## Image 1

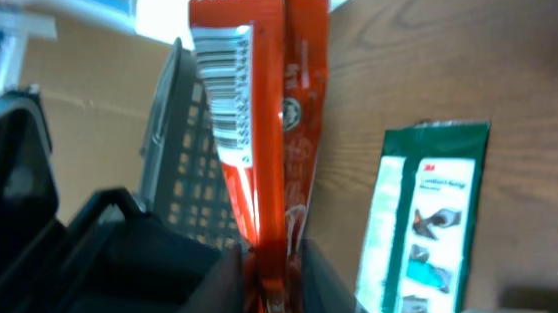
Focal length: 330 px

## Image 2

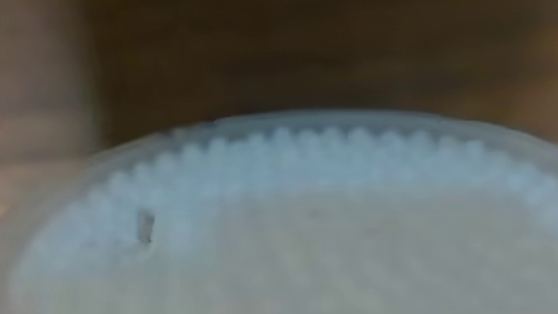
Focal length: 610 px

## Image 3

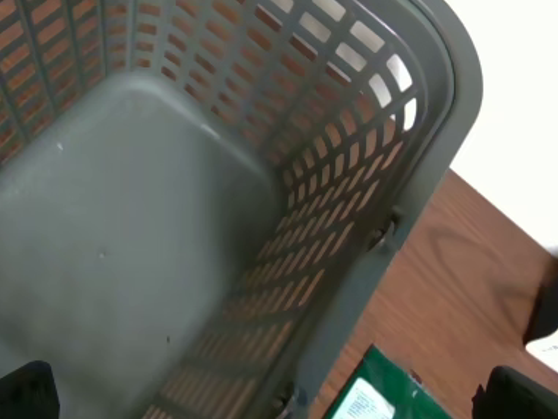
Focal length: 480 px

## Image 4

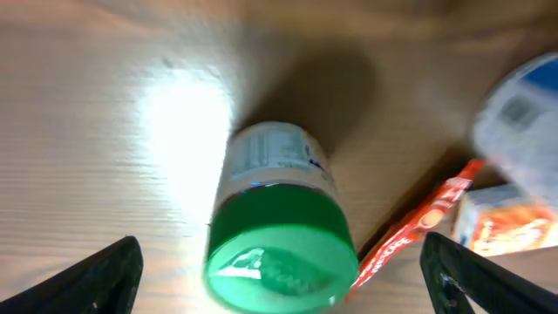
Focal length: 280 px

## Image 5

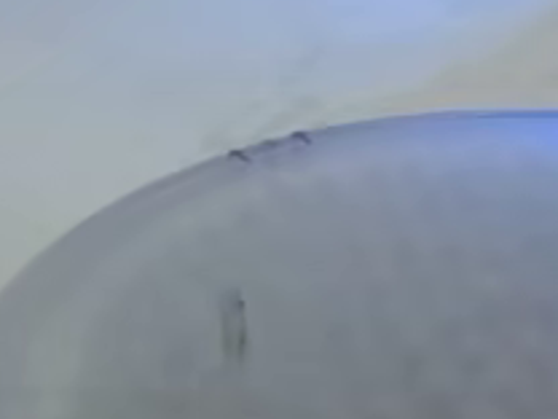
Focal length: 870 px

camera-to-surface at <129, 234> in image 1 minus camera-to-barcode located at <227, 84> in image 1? Depth difference is 3.8 cm.
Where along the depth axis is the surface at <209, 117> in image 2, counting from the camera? Estimated at 11.4 cm.
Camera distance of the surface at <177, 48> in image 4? It's about 14.3 cm away.
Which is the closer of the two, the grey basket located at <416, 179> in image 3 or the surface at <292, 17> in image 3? Closer: the grey basket located at <416, 179> in image 3
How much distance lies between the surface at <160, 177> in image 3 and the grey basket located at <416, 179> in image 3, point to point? About 30.8 cm.
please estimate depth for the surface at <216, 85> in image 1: Estimated at 7.6 cm.
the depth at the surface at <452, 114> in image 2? About 11.1 cm.
